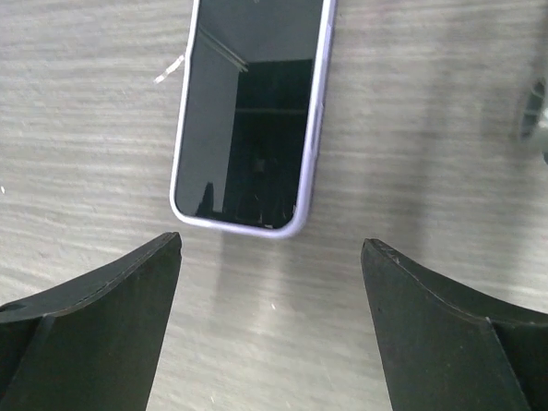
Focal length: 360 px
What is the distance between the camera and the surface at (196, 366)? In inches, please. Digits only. 7.8
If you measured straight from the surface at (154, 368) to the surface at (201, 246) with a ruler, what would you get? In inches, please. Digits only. 3.3
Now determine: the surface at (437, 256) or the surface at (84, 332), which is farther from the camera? surface at (437, 256)
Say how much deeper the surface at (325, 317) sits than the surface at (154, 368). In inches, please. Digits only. 2.0
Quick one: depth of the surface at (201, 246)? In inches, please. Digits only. 7.8
